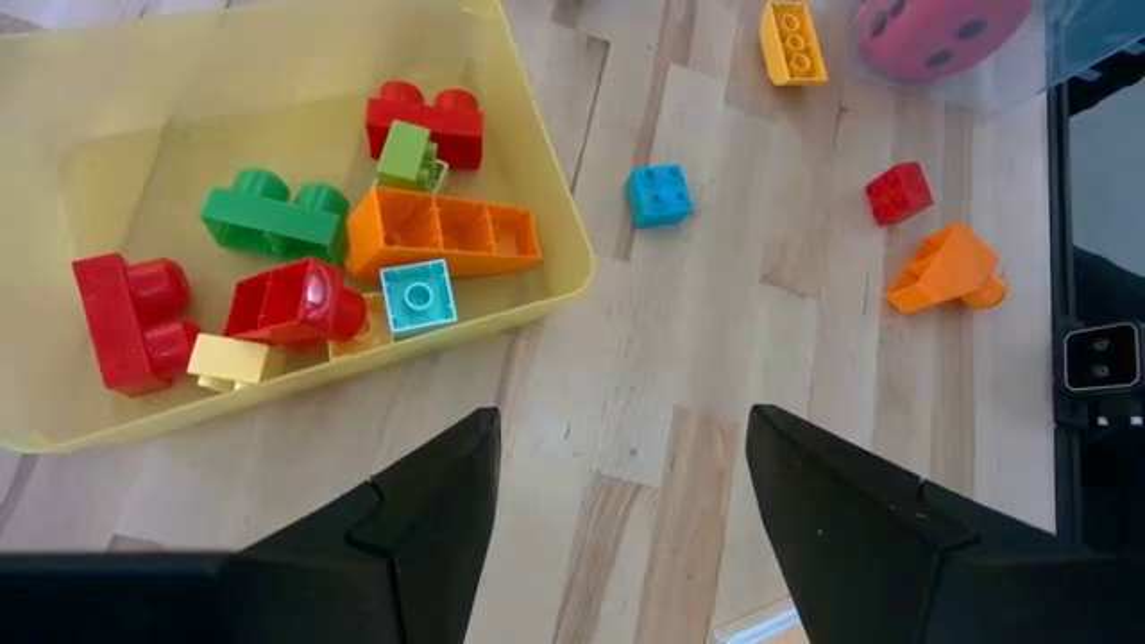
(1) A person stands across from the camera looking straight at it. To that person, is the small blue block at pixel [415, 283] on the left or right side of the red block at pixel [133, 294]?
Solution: left
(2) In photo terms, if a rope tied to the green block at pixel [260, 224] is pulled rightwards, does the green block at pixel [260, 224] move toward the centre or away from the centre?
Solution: toward the centre
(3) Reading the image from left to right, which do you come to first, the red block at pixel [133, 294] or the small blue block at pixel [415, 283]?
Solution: the red block
